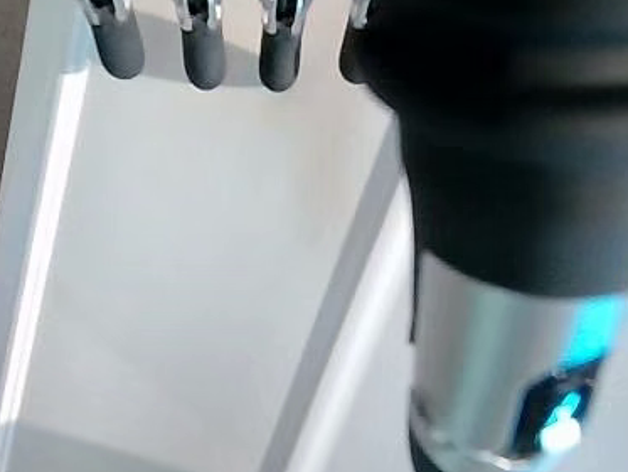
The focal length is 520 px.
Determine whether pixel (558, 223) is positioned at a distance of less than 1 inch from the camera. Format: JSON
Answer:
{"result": false}
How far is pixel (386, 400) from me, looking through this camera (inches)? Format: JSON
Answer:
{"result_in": 7.5}
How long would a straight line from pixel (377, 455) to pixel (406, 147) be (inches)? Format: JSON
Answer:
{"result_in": 6.2}
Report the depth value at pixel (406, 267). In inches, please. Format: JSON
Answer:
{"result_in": 7.1}
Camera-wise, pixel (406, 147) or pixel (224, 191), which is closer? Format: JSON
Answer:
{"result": "pixel (406, 147)"}
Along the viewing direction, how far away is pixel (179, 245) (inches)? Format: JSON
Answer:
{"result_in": 8.1}
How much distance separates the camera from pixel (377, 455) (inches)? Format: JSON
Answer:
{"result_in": 7.6}
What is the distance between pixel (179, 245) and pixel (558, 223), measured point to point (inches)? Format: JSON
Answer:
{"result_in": 6.5}
